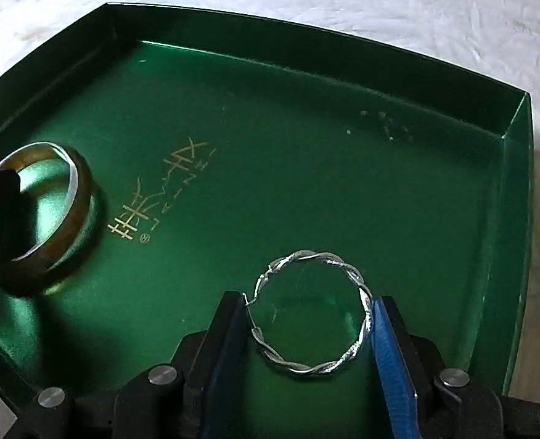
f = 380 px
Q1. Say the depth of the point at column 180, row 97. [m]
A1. Approximately 0.208 metres

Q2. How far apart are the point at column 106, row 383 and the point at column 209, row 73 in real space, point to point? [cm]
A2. Approximately 18.0 centimetres

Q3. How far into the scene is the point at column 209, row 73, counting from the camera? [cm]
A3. Approximately 22.0 centimetres

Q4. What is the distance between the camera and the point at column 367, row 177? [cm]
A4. Approximately 16.5 centimetres

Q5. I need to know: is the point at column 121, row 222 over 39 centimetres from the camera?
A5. No

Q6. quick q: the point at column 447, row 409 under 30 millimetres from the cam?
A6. No

